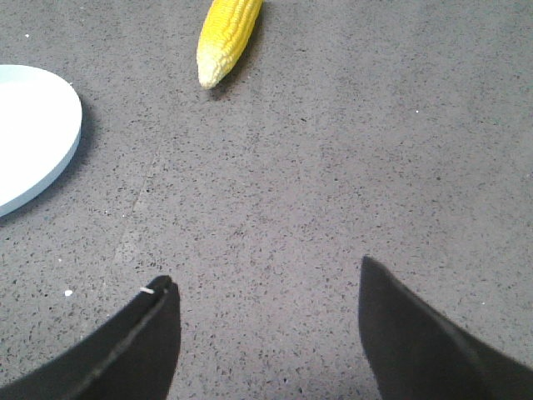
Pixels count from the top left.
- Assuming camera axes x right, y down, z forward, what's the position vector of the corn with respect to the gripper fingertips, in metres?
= [-0.036, -0.197, 0.286]
